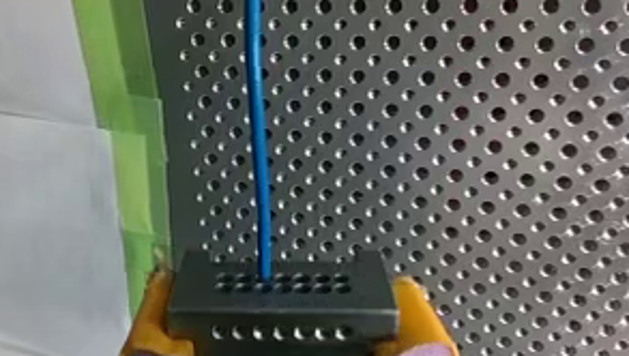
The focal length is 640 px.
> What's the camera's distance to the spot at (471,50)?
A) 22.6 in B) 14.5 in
B
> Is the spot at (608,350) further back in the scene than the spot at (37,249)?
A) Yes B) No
B
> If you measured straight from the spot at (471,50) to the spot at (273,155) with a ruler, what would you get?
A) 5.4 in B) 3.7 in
A
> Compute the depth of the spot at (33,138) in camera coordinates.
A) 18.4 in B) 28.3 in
A
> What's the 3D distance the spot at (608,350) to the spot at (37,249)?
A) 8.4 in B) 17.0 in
B
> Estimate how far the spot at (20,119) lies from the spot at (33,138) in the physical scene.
0.6 in
